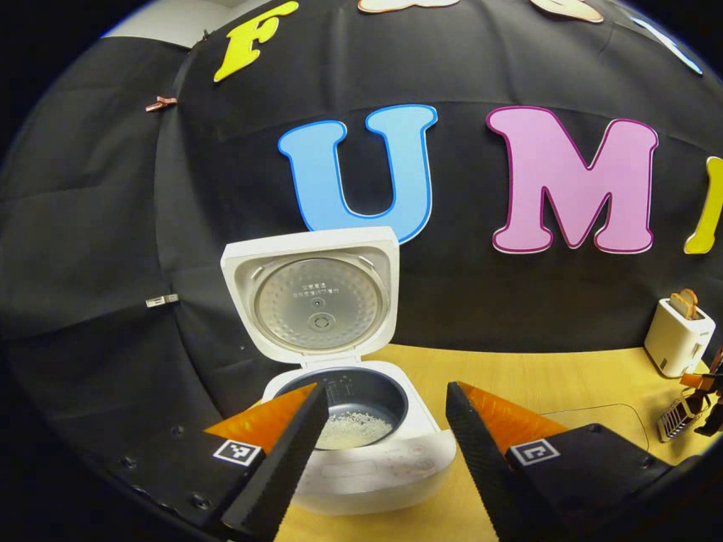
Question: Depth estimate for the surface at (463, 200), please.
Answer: 0.44 m

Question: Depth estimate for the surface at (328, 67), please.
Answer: 0.40 m

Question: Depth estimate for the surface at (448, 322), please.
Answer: 0.59 m

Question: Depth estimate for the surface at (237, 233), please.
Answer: 0.67 m

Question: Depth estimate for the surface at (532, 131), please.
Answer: 0.32 m

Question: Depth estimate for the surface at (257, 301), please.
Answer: 0.37 m

